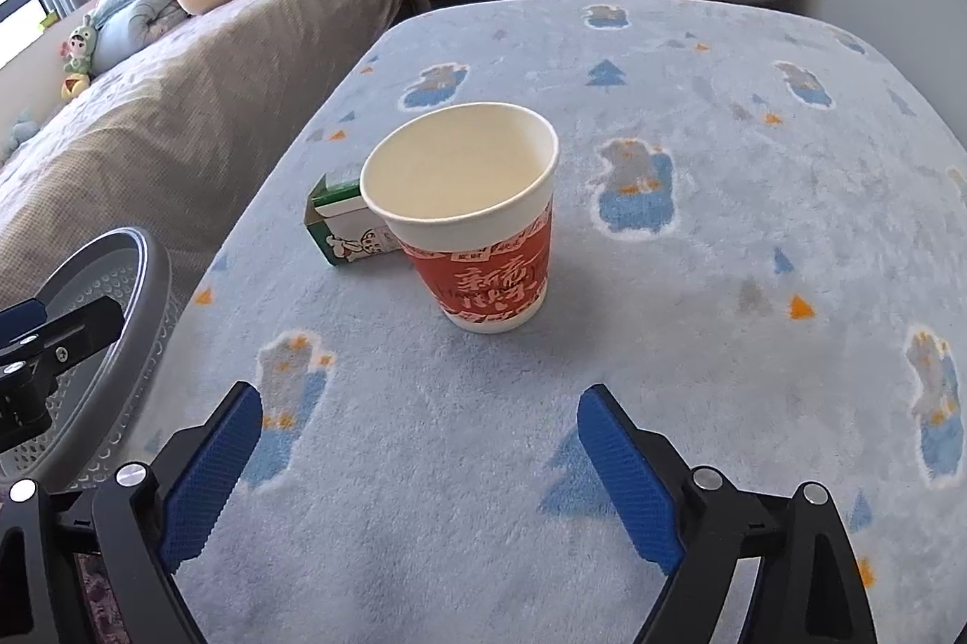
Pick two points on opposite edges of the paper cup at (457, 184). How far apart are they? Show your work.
True size ≈ 8.9 cm
Endpoints: (446, 314), (464, 104)
Apparent size = √((464 − 446)² + (314 − 104)²) = 211 px
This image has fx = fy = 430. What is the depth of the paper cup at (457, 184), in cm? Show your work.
Distance from the camera = focal length × true size / apparent size = 430 × 8.9 / 211 = 18.1 cm
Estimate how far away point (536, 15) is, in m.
0.425
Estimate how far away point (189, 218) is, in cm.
68.5
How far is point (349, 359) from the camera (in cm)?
20.3
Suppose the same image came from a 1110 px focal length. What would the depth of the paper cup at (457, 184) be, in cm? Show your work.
Distance from the camera = focal length × true size / apparent size = 1110 × 8.9 / 211 = 46.8 cm
